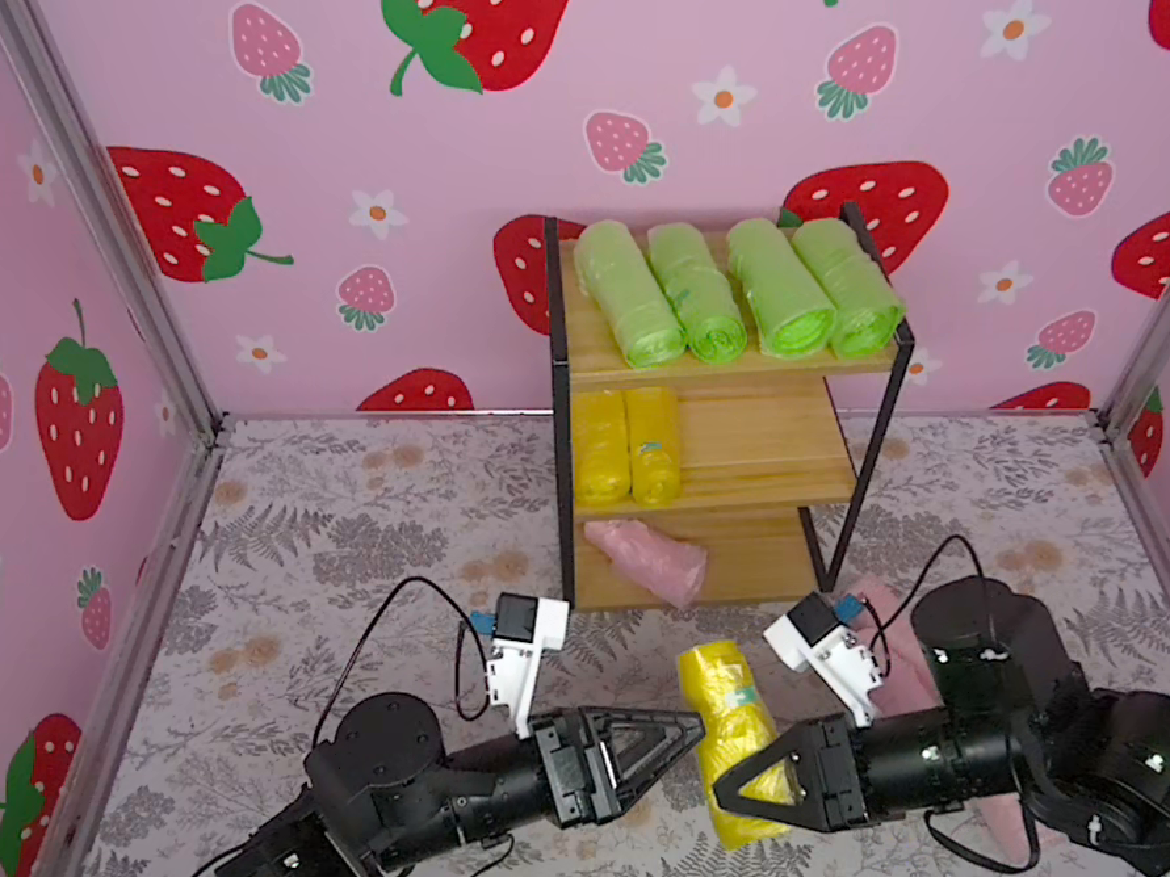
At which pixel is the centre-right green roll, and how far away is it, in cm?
(862, 309), 77.2 cm
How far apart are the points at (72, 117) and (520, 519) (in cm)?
60.6
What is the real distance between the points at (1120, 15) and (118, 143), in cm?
98.8
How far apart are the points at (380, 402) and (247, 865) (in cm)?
80.1
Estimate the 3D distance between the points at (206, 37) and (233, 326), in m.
0.336
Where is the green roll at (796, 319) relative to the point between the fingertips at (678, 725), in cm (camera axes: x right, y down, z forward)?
10.7, -29.8, 14.9
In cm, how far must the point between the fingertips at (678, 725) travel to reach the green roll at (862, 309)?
37.0
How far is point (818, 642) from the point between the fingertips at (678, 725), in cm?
10.7
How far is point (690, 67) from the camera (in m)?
0.931
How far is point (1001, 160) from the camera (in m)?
1.011
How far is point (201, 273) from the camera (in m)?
1.089
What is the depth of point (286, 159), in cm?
99.0
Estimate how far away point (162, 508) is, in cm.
118.8
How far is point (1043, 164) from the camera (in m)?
1.011
